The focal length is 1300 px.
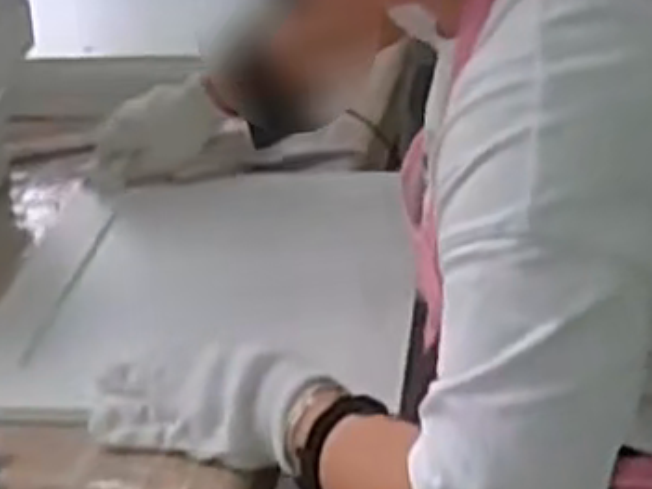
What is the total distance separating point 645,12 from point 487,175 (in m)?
0.124

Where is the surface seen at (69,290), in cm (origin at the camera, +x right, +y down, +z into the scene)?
(-21.1, 3.8, 106.8)

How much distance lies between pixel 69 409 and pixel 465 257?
1.139ft

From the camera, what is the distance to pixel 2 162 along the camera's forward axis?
4.223 feet

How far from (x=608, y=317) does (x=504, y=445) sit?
0.089 metres

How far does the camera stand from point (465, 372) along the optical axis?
68.2 cm

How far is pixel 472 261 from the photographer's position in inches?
27.07

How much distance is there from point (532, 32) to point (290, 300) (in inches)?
15.75

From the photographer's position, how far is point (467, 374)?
678 mm

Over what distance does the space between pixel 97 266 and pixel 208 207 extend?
0.450 feet

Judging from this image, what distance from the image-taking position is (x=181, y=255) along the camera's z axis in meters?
1.123

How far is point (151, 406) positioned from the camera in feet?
2.926

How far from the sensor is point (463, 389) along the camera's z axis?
0.679 meters

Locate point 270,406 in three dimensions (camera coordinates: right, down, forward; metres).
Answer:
(-0.036, 0.104, 0.838)

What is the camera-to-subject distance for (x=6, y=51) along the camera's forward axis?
1.238 metres

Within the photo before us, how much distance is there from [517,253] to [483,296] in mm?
29

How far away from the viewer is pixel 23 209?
1.312 m

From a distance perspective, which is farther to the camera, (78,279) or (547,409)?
(78,279)

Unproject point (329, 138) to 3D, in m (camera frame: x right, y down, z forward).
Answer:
(0.004, -0.108, 1.325)
